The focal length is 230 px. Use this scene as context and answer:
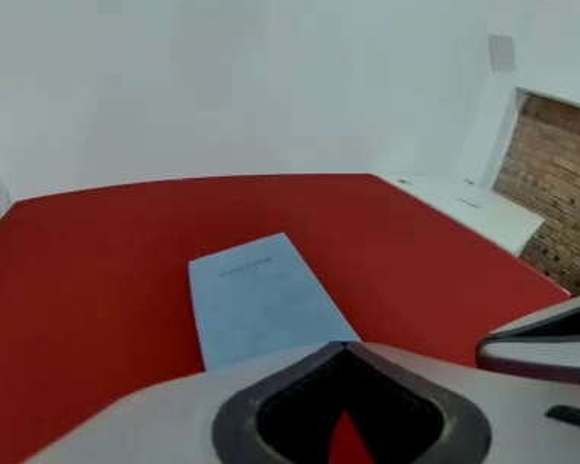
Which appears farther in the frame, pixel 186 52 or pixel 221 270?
pixel 186 52

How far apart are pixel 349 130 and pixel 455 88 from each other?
67.0 cm

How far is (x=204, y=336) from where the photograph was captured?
234 mm

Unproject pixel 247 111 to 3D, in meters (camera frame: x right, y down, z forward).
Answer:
(-0.127, -0.329, 0.603)

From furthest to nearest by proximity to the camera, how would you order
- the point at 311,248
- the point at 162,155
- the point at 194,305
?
the point at 162,155 → the point at 311,248 → the point at 194,305

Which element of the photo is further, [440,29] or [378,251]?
[440,29]

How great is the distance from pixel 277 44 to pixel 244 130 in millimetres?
252

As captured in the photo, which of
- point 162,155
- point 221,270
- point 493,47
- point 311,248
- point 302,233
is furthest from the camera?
point 493,47

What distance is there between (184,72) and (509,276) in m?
0.900

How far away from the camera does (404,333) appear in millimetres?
255

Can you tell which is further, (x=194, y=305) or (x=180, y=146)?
(x=180, y=146)

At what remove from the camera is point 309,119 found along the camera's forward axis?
681 millimetres

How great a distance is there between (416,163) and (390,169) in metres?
0.177

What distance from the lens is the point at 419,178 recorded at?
93.0 centimetres

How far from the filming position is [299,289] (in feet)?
0.956

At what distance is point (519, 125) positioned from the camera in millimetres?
905

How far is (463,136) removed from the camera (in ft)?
3.308

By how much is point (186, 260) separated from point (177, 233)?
8.4 centimetres

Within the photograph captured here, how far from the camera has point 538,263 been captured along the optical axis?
90.5 cm

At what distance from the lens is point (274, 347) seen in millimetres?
224

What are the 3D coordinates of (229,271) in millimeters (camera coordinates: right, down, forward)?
(-85, 54, 321)

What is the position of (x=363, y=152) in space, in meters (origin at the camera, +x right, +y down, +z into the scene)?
(0.272, -0.308, 0.823)

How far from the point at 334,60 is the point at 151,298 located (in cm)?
75.0
